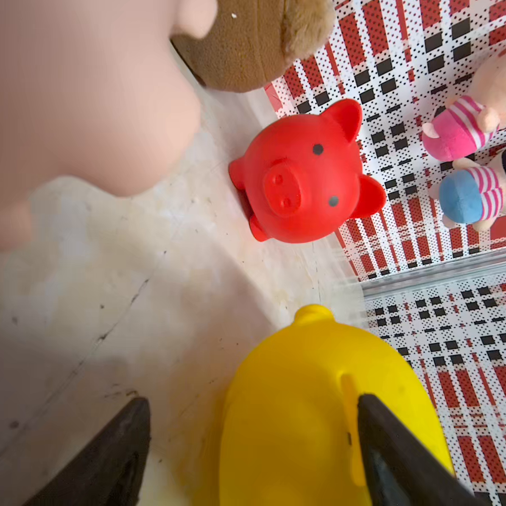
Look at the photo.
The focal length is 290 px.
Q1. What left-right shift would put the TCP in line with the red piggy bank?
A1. Right by 3.3 centimeters.

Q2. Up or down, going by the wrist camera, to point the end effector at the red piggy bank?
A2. Up.

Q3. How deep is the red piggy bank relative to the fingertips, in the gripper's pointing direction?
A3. Approx. 14.4 centimeters.

